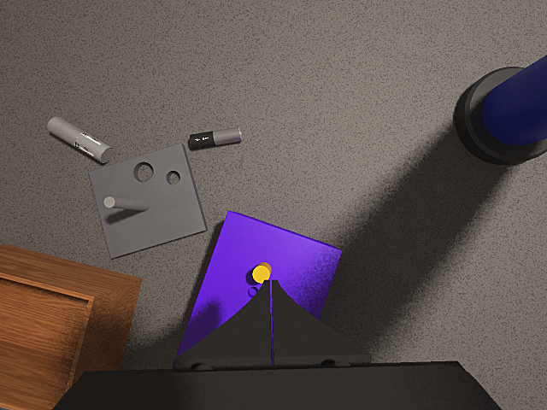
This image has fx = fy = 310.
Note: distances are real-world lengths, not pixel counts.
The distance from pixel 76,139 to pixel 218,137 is 14.1 centimetres.
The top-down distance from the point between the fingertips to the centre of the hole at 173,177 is 13.2 centimetres.
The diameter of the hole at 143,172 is 2.1 centimetres.
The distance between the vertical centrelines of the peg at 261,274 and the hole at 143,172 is 15.3 centimetres.
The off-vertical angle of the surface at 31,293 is 90°.
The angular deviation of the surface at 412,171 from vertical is 90°.
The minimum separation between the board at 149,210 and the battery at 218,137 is 0.9 centimetres.
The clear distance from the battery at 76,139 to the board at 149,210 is 0.4 centimetres.
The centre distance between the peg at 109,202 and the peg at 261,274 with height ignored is 13.4 centimetres.
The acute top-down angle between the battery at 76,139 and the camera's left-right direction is 30°.
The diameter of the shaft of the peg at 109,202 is 0.9 centimetres.
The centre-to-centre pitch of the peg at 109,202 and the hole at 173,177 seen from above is 4.0 centimetres.
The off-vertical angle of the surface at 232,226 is 90°.
